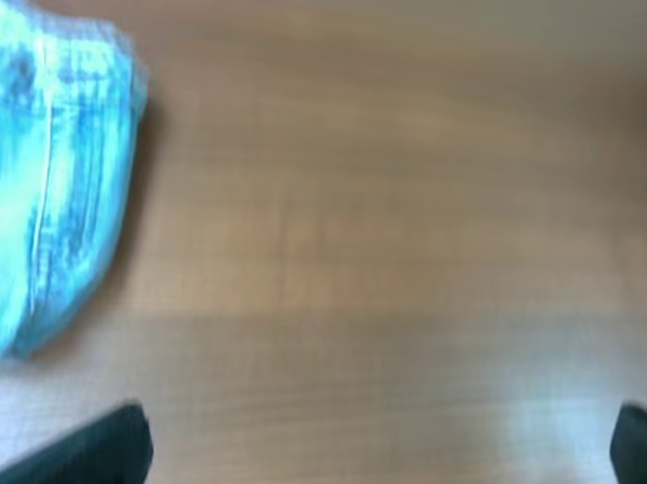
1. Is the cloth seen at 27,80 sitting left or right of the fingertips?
left
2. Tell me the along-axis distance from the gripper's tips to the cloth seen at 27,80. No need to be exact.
29 cm
